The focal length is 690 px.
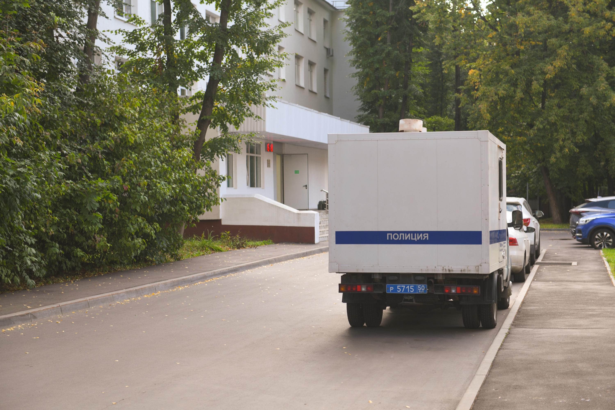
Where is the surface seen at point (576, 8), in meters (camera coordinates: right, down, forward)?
(13.38, -9.76, 34.16)

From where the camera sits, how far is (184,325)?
31.6 feet

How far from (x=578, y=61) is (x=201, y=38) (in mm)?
24214

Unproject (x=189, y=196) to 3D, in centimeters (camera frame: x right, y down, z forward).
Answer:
(-282, -21, 1639)

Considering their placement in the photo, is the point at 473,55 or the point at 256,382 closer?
the point at 256,382

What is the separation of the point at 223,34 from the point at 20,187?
9587 millimetres

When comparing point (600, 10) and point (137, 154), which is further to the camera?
point (600, 10)

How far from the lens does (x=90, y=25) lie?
16.4m

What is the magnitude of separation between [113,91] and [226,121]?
5575 mm

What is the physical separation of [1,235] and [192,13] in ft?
32.4

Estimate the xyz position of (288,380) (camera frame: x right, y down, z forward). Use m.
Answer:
(-0.18, 1.66, 6.47)

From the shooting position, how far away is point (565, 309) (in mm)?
10438

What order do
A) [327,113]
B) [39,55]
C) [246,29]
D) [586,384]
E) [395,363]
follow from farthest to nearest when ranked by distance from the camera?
1. [327,113]
2. [246,29]
3. [39,55]
4. [395,363]
5. [586,384]

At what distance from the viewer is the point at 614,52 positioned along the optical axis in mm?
37125

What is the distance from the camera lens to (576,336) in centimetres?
829

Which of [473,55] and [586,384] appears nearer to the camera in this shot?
[586,384]

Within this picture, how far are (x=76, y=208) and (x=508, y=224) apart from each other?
332 inches

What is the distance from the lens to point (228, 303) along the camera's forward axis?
1172 centimetres

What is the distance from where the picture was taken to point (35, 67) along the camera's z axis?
1291 cm

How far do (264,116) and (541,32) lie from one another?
1798 cm

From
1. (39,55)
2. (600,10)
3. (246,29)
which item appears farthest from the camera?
(600,10)

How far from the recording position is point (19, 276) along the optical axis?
12.8 metres

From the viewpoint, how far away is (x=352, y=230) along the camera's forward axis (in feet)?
28.7
